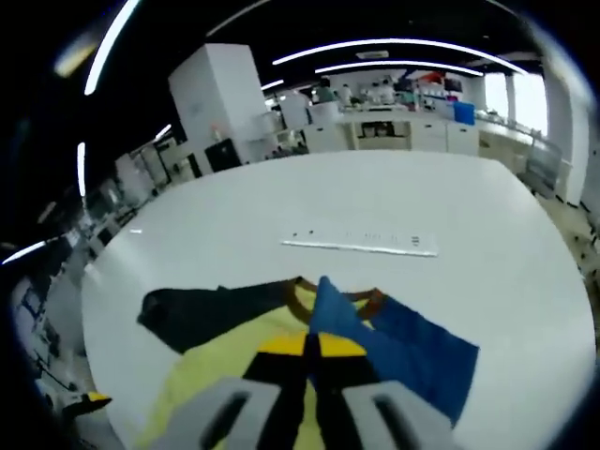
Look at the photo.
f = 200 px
the point at (x=177, y=114) distance from lens:
217.6cm.
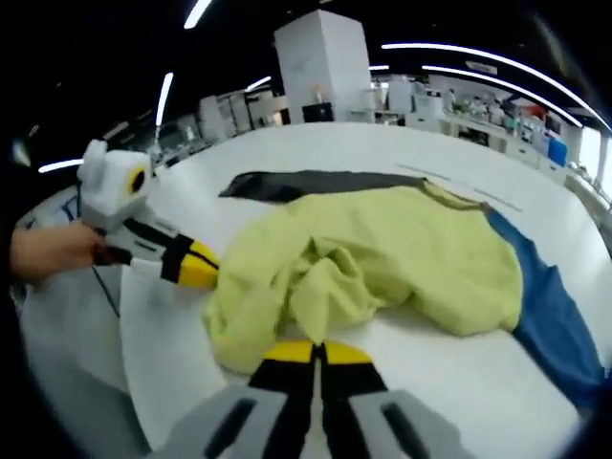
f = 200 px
the point at (x=245, y=93) distance from lens:
406.0cm.
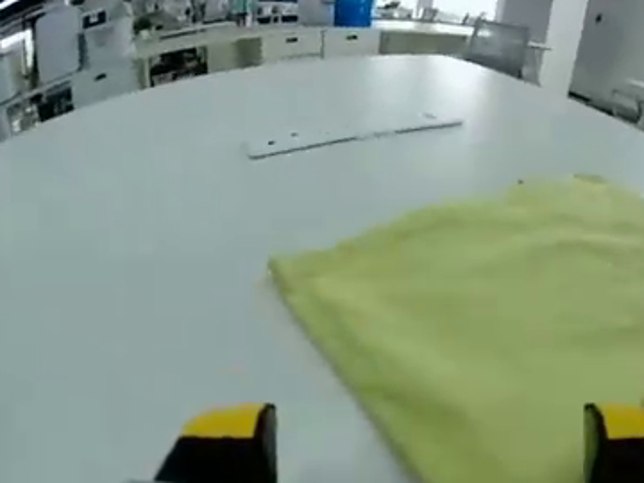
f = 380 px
the point at (x=310, y=466) distance from lens:
14.1cm.
